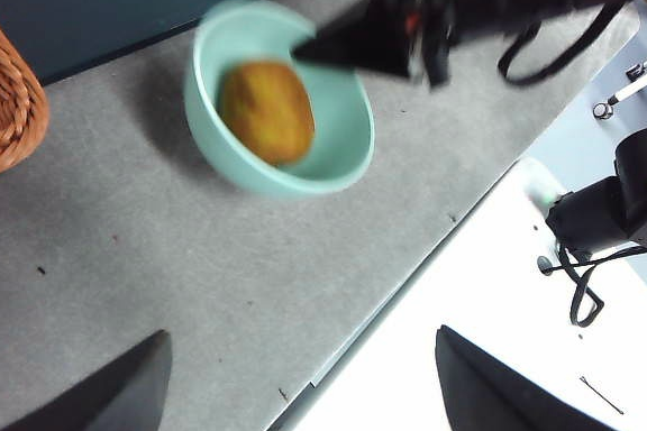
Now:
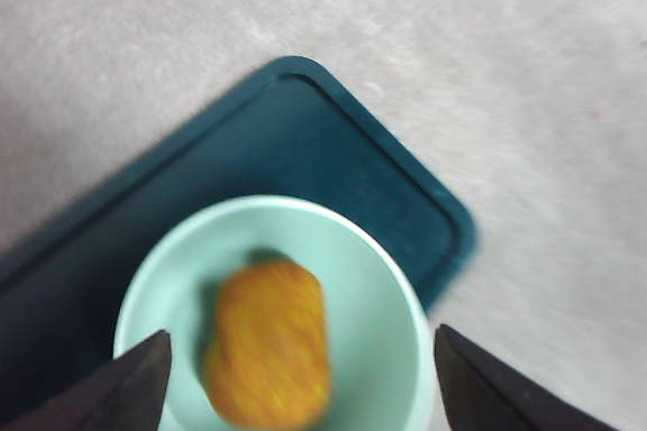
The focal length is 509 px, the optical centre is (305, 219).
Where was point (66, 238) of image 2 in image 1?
out of view
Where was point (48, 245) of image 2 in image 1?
out of view
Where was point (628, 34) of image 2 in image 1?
out of view
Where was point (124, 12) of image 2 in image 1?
out of view
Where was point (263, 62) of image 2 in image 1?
out of view
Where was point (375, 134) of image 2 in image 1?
out of view
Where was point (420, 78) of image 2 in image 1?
out of view
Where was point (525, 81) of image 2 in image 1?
out of view
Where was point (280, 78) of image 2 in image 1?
out of view
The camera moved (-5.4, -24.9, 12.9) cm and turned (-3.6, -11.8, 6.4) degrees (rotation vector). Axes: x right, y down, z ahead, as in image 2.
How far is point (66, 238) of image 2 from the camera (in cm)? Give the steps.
Match in image 1: out of view, so can't triangulate
Depth by eye ~ 24.8 cm
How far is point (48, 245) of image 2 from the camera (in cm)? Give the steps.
Match in image 1: out of view, so can't triangulate
Depth by eye ~ 24.5 cm
